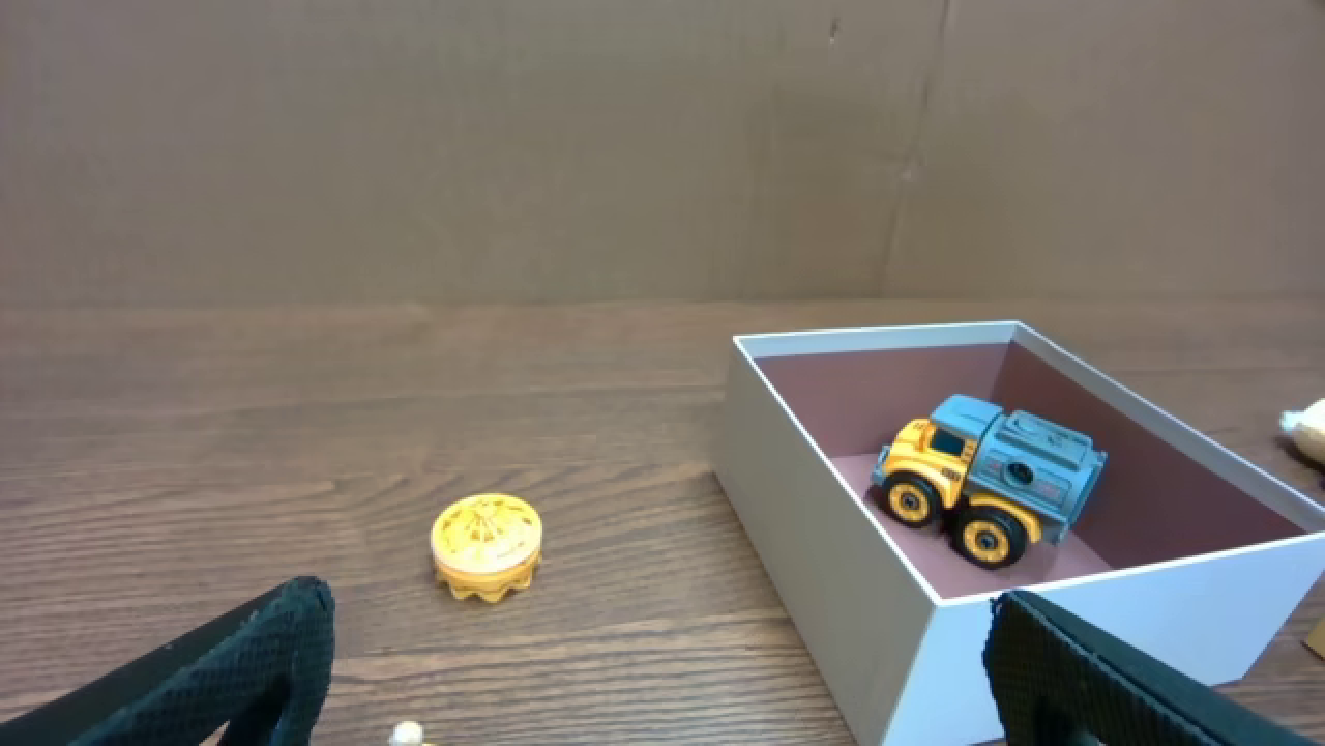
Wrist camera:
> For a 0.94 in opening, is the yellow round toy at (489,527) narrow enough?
no
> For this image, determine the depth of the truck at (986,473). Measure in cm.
34.4 cm
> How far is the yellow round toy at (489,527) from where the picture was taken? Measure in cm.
31.8 cm
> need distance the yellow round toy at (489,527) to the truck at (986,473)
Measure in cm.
25.0 cm
